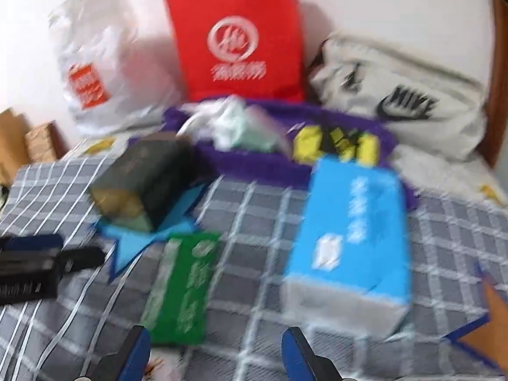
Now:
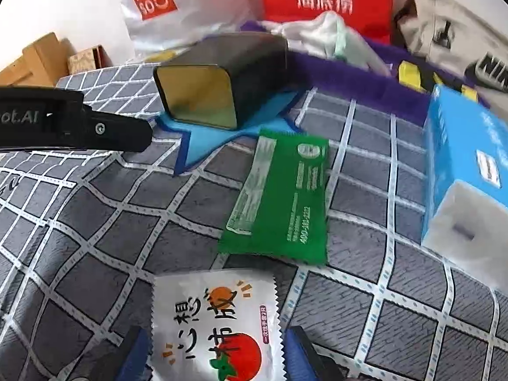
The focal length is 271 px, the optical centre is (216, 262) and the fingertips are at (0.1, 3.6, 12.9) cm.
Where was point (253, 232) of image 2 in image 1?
[156, 325]
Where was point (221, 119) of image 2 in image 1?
[142, 224]
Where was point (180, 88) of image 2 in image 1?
[108, 203]
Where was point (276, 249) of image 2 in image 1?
[170, 337]
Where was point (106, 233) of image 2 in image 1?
[67, 329]
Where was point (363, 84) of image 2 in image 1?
[258, 168]
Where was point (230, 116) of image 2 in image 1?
[148, 223]
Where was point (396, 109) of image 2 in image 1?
[291, 182]
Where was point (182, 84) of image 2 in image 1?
[109, 201]
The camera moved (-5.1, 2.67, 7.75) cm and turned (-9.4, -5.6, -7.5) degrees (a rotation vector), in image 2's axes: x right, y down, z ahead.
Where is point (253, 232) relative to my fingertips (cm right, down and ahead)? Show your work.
Same point in image 1: (156, 325)
Lens distortion: small
With the camera's turn undone = (156, 325) rotated by (9.4, 5.6, 7.5) degrees = (180, 273)
Parallax in x = 180 - 253 = -73 px
Pixels from centre = 180 - 216 = -36 px
Depth = (focal length * move right - pixels from centre * move ahead) / parallax = (271 * (-5.1) - (-36) * 7.75) / (-73) = (-1382.1 - (-279)) / (-73) = -1103.1 / (-73) = 15.1 cm
Right of the camera = (x - centre x) * depth / focal length = (253 - 216) * 15.1 / 271 = 2.1 cm
Down from the camera = (y - centre y) * depth / focal length = (232 - 262) * 15.1 / 271 = -1.7 cm
Offset = (right, down, depth) - fingertips = (2.1, -1.7, 15.1) - (0.1, 3.6, 12.9) = (2.0, -5.3, 2.2) cm
Between the fingers? no
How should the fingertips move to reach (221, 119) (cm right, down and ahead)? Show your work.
Same point in image 1: (142, 224)
Lens distortion: too large to triangulate
Estimated depth: about 20.4 cm
Right of the camera: about 0.5 cm
Down from the camera: about -12.0 cm
Offset = (right, down, depth) - fingertips = (0.5, -12.0, 20.4) - (0.1, 3.6, 12.9) = (0.4, -15.6, 7.5) cm
Between the fingers? no
